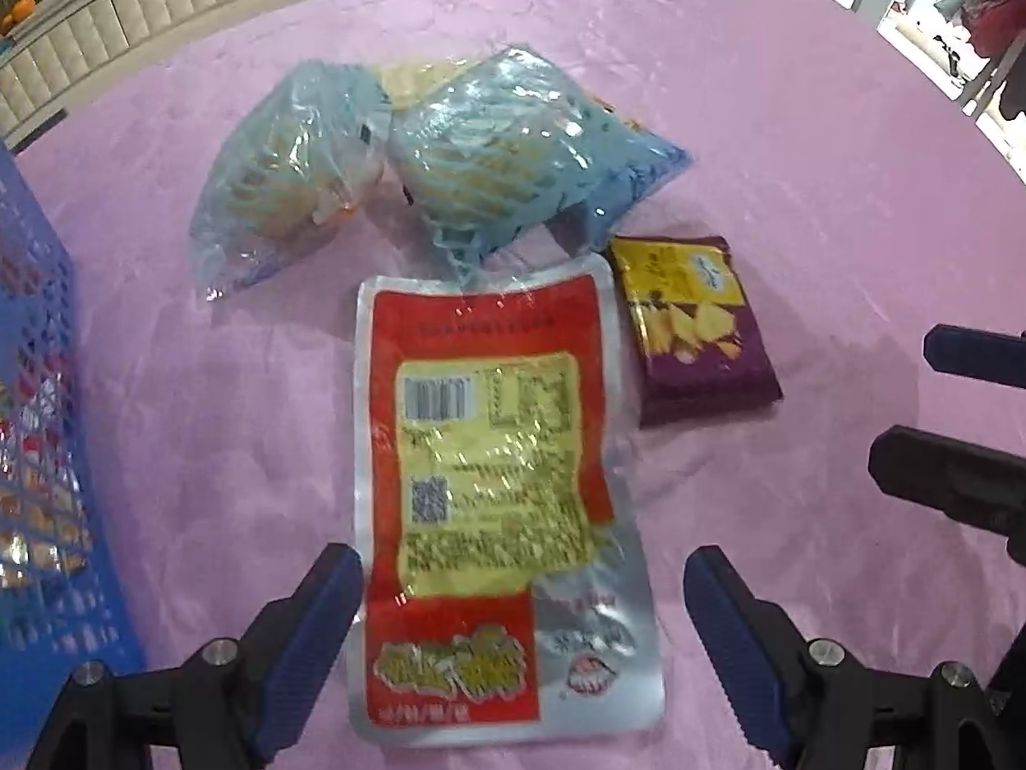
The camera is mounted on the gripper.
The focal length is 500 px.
Prompt: 200 millimetres wide hole, the chip bag at (x=504, y=620) pass or not
Yes or no?
Response: Yes.

Prompt: How far does the pink cloth at (x=870, y=216) lie from the point of view of this shot?
Response: 209 millimetres.

